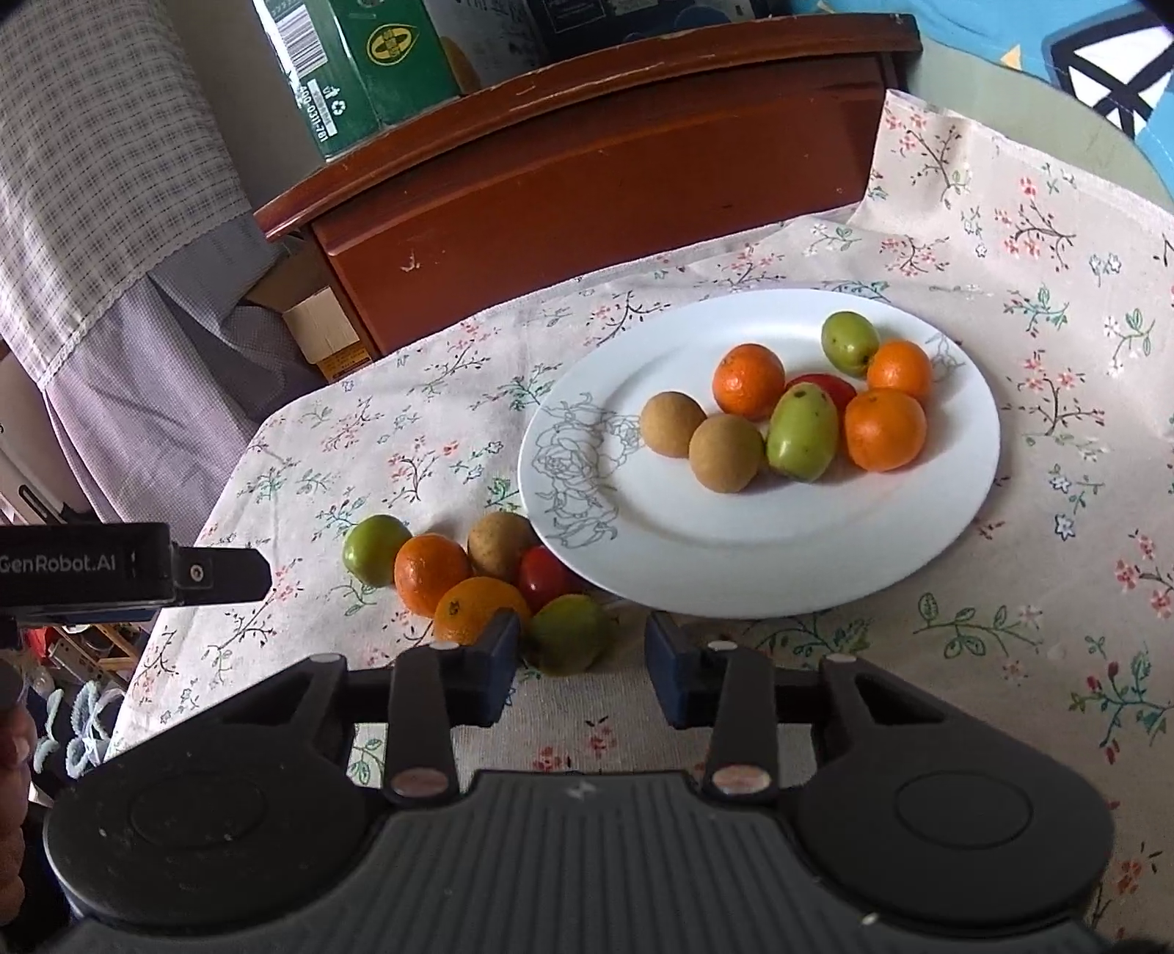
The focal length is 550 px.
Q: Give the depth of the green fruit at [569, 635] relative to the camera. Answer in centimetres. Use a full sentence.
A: The range from the camera to the green fruit at [569, 635] is 16.2 cm.
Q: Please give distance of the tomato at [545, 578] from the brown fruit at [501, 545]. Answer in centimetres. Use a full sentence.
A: From the tomato at [545, 578] to the brown fruit at [501, 545] it is 2.4 cm.
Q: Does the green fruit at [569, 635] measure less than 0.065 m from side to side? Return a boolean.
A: true
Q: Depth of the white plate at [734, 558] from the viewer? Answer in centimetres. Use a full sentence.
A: The white plate at [734, 558] lies at roughly 17.5 cm from the camera.
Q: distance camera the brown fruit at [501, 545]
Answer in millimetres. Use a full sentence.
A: The brown fruit at [501, 545] sits 201 mm from the camera.
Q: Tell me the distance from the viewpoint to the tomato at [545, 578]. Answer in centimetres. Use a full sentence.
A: The distance from the camera to the tomato at [545, 578] is 18.9 cm.
